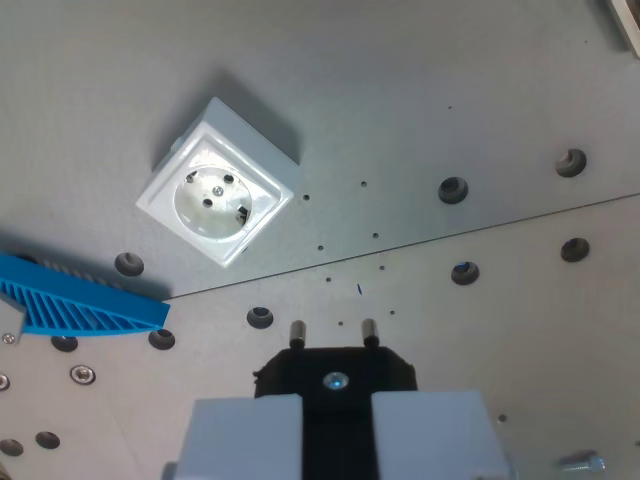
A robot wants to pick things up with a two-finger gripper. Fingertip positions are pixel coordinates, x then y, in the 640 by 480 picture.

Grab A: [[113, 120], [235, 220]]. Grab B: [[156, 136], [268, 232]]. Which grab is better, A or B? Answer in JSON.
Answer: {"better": "B", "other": "finger_hits_object"}

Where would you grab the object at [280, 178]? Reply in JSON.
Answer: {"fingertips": [[159, 131], [276, 224]]}

